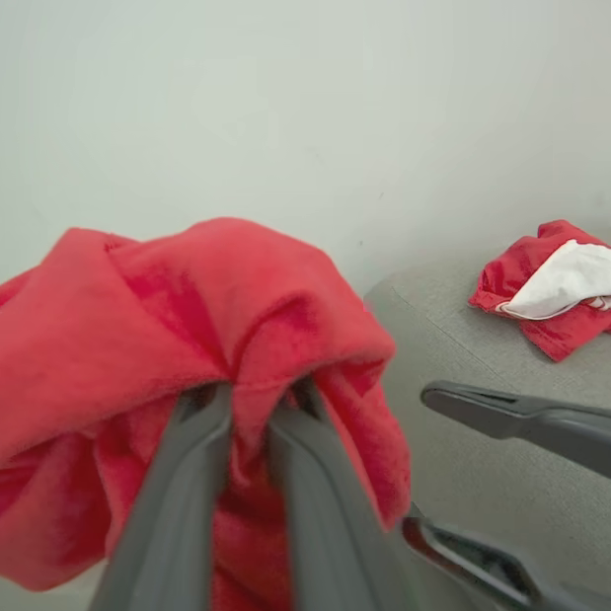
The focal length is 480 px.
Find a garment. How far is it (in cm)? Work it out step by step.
Position in the image: (564, 284)
Opposite edges: (538, 346), (607, 245)
Size in the image = √((607 - 538)² + (346 - 245)²) = 122 px
True size ≈ 12.7 cm
Distance = focal length · true size / size in the image = 480 · 12.7 / 122 = 50.0 cm
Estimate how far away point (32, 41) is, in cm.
55.2
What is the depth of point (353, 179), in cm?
84.9
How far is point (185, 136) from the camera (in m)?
0.688
